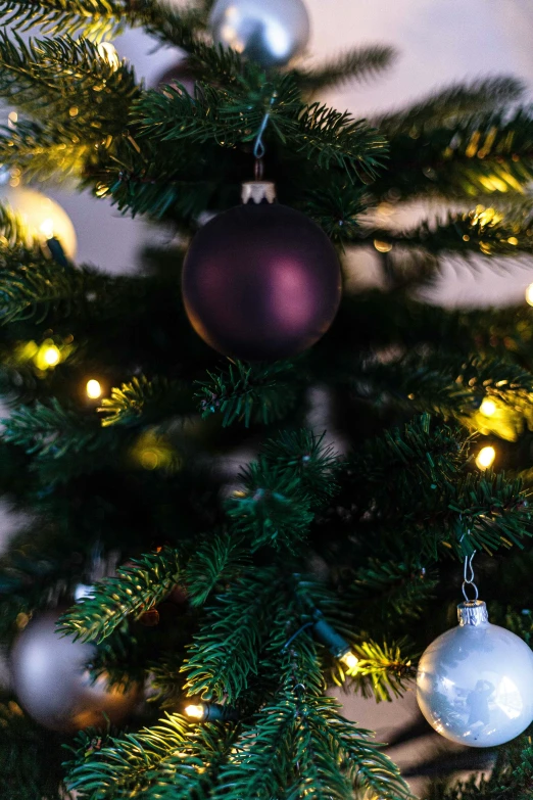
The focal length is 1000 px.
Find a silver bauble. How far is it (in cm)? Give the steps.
Pixel: (62, 680)
Opposite edges: (18, 638), (116, 722)
Apparent size = √((116 − 18)² + (722 − 638)²) = 129 px
Actual size ≈ 5.4 cm
Depth = focal length × actual size / apparent size = 1000 × 5.4 / 129 = 41.9 cm
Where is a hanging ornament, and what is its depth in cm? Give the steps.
Pixel: (260, 279)
Opposite edges: (260, 181), (260, 359)
Apparent size = 359 − 181 = 178 px
Actual size ≈ 6.6 cm
Depth = focal length × actual size / apparent size = 1000 × 6.6 / 178 = 37.1 cm
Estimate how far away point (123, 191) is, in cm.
40.8
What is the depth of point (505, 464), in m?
0.442
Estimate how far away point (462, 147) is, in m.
0.409
